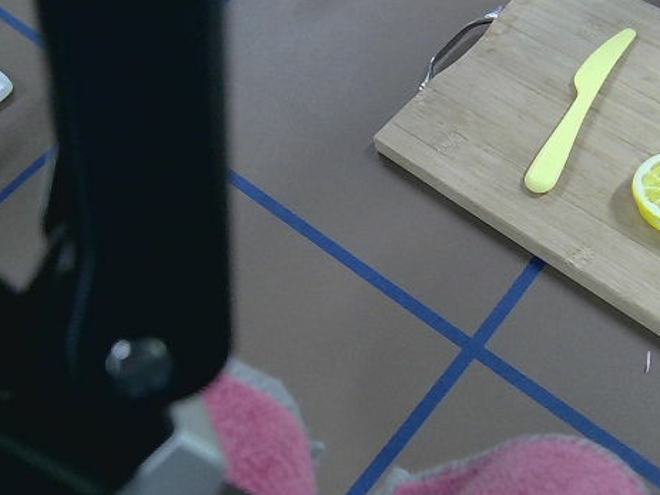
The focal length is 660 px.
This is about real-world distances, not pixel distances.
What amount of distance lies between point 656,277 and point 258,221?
11.46 inches

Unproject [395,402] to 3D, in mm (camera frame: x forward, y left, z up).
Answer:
(432, -43, -103)

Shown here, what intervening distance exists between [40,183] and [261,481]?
0.51 metres

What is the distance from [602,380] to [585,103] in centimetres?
21.1

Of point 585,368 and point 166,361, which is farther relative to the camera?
point 585,368

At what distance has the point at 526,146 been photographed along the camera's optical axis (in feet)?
1.61

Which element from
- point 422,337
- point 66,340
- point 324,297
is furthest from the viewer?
point 324,297

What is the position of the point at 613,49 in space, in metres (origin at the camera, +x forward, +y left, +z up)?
(0.514, -0.224, 0.157)

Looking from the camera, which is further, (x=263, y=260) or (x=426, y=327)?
(x=263, y=260)

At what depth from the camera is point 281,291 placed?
0.49m

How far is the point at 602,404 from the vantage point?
0.41 meters

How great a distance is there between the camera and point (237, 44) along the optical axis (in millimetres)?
623

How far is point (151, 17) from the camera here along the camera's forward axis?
0.07 metres

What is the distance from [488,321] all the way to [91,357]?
39.2cm

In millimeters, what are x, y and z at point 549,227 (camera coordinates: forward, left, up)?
(455, -154, 14)

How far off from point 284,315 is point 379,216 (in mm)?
105

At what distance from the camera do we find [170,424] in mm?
90

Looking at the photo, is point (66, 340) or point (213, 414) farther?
point (213, 414)

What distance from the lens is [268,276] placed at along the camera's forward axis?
0.50 metres

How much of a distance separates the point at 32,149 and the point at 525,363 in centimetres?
46.2

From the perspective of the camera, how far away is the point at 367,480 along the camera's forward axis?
0.41 metres

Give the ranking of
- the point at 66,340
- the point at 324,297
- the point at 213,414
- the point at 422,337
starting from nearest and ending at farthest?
the point at 66,340 < the point at 213,414 < the point at 422,337 < the point at 324,297

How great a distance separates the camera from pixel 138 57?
2.71 inches
